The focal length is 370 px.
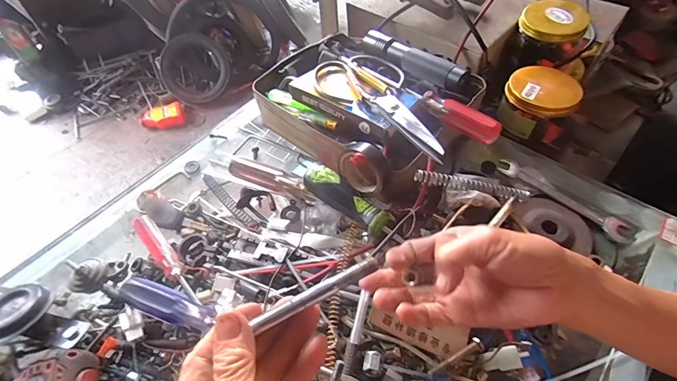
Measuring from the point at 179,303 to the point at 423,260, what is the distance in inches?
8.61

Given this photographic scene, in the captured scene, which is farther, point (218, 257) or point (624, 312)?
point (218, 257)

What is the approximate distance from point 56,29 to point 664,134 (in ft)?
9.949

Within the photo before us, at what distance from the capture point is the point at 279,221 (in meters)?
0.411

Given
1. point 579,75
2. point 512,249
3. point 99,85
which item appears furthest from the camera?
point 99,85

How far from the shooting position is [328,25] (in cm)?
58.1

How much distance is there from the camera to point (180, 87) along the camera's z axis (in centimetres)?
206.8

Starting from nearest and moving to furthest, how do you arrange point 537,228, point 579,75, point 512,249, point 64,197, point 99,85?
point 512,249
point 537,228
point 579,75
point 64,197
point 99,85

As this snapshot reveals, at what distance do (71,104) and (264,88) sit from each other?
2.182m

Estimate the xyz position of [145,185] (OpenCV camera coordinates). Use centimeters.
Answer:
(-24.2, -0.7, 46.5)

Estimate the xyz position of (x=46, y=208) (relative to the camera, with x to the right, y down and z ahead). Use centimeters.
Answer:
(-130.7, 7.9, 166.1)

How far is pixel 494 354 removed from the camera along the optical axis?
1.046 ft

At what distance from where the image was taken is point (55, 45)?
2.126m

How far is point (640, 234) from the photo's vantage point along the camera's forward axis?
15.93 inches

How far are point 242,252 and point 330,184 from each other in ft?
0.380

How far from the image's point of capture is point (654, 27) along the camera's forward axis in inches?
30.24

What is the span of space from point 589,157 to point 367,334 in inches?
20.16

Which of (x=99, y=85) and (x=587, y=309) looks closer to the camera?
(x=587, y=309)

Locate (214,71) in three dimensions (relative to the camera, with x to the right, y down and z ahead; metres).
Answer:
(-0.721, -0.691, 2.158)

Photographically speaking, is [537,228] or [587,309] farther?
[537,228]

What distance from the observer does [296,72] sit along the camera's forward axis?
0.514 m

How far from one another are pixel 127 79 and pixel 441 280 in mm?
2436

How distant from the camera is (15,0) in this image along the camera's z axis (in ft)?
6.572
